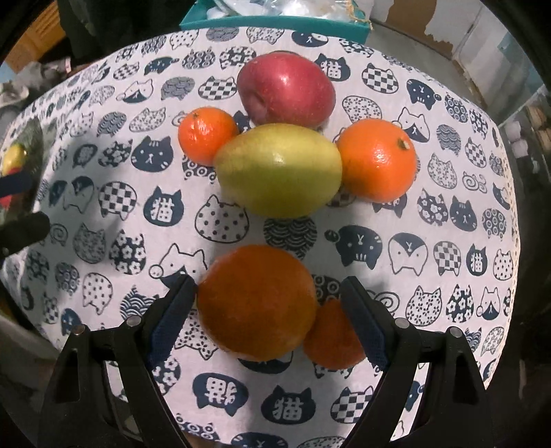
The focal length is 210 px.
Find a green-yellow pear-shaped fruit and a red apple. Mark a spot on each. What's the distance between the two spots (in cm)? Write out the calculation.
Green-yellow pear-shaped fruit: pixel (279, 169), depth ≈ 10.9 cm
Red apple: pixel (286, 90), depth ≈ 11.8 cm
Difference across the image ≈ 5.8 cm
Depth difference = 11.8 − 10.9 = 0.9 cm
Straight-line distance = √(difference across the image² + depth difference²) = √(5.8² + 0.9²) = 5.9 cm
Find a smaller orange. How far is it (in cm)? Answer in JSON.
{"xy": [334, 334], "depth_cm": 10.3}
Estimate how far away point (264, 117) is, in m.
0.146
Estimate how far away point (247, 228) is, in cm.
16.0
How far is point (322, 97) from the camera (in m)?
0.123
